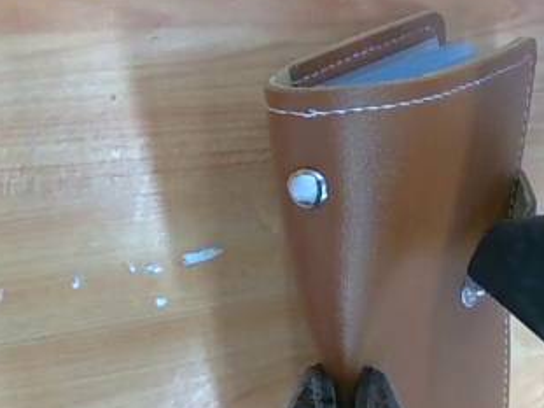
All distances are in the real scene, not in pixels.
As the crow flies, the spot at <34, 6> to the spot at <476, 218> is 9 cm.
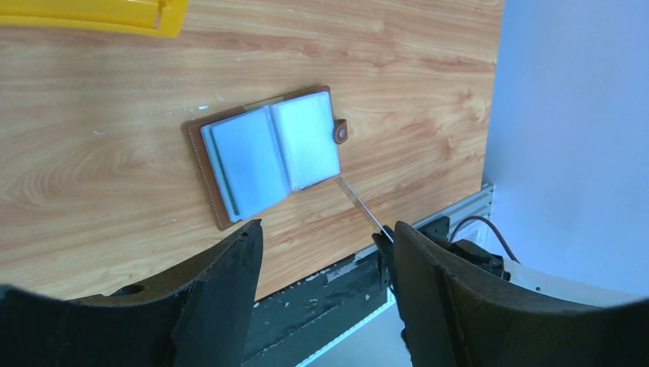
As the crow flies, the spot at <22, 170> to the spot at <69, 98> is 6 cm.
